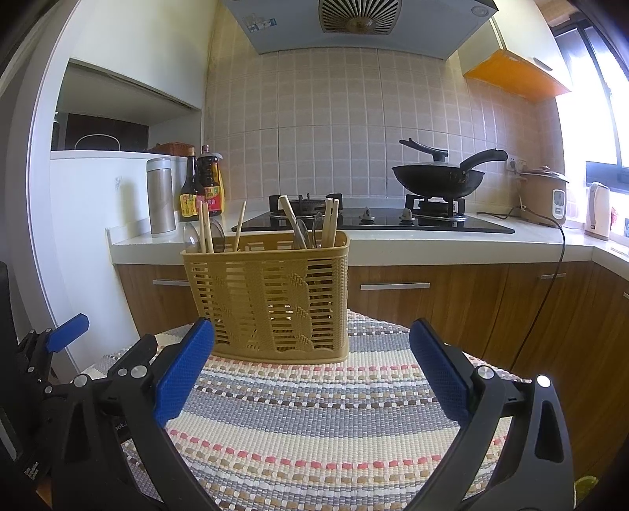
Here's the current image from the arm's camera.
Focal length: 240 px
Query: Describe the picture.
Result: A gripper with blue-padded jaws faces a slotted basket of utensils on a striped cloth in a kitchen with wooden cabinets and a tiled wall.
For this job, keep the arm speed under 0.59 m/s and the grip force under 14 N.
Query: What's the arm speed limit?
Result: The arm speed must stay under 0.59 m/s.
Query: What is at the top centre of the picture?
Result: It is a range hood.
Query: Which has the larger distance to the camera, the mat at <314, 412> or the steel flask at <161, 196>?
Result: the steel flask
Query: What's the length of the vector from the mat at <314, 412> to the spot at <349, 390>? (Unit: inches)
Result: 1.8 inches
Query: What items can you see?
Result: I can see a basket of utensils, a striped cloth, a wok, a hob, bottles, a kettle, a range hood, cabinets and gripper jaws.
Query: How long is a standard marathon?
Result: A standard marathon is about 42.2 kilometres long.
